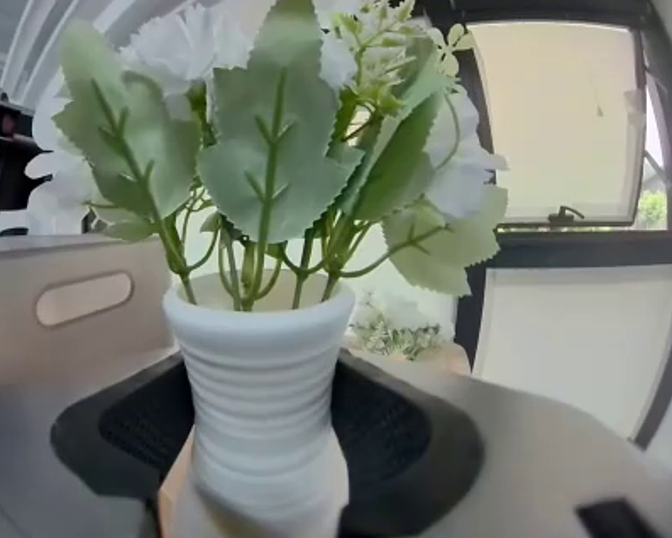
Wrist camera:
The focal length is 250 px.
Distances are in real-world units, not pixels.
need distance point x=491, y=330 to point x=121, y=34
Around 1996 millimeters
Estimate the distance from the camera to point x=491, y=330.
Around 795 millimeters
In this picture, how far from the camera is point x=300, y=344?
Around 71 millimeters
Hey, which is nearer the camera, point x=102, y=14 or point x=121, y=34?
Point x=102, y=14
